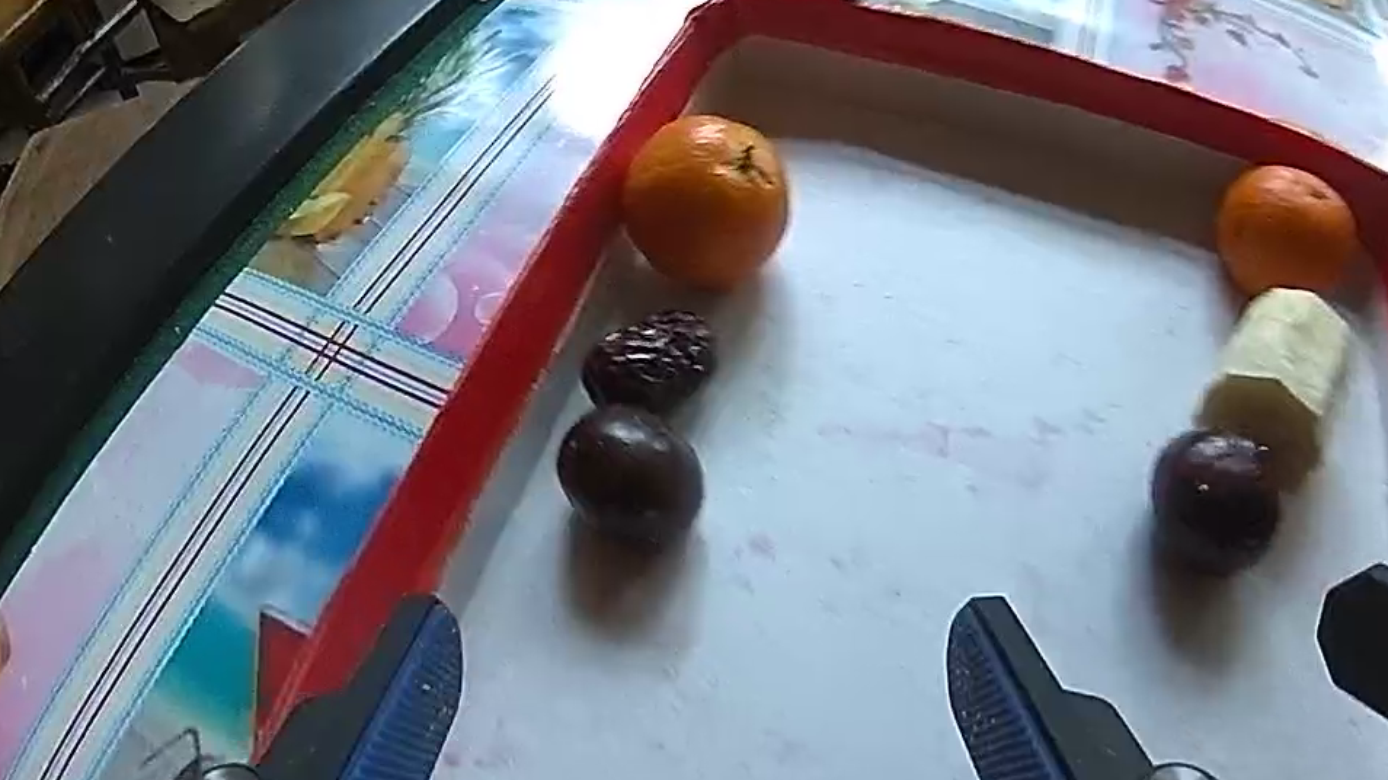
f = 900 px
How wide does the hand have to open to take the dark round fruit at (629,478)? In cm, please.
2.7 cm
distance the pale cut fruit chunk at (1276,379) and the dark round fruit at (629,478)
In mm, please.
127 mm
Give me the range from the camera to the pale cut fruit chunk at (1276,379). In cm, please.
15.2 cm
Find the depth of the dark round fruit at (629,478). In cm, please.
15.2 cm
